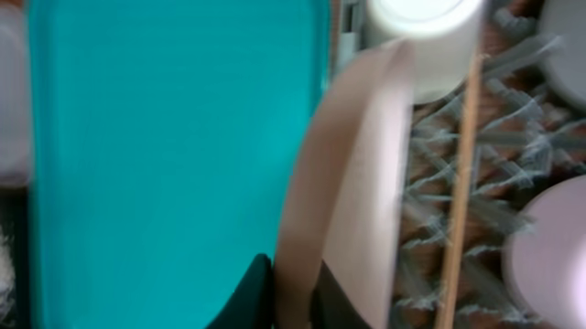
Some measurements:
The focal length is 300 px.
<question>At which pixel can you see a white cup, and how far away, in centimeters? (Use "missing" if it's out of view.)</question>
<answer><426, 36>, 16 centimeters</answer>
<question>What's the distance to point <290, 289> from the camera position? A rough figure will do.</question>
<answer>Roughly 8 centimeters.</answer>
